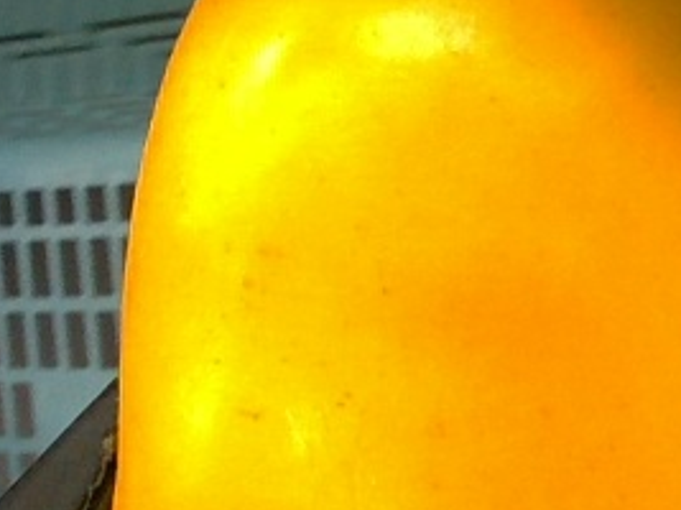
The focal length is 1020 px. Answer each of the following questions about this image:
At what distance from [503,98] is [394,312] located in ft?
0.051

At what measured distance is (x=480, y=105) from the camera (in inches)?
2.58

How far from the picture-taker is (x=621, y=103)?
0.066m

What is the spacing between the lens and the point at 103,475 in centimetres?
8.0

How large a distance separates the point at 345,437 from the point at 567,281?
17 mm

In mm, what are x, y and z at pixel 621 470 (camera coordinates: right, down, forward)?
(18, 14, 66)

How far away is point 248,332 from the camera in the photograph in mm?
68

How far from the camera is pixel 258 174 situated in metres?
0.068

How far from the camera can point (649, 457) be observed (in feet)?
0.218

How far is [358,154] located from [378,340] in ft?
0.040

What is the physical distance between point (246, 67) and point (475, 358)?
0.025 m

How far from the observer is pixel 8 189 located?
0.388 m

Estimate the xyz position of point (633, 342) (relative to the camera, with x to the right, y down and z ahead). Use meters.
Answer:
(0.019, 0.006, 0.066)

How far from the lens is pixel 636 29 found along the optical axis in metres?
0.067

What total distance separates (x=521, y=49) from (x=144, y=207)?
0.030 m

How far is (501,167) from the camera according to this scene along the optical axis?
0.065m

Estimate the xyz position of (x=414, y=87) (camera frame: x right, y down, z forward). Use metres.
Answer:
(0.005, -0.011, 0.066)
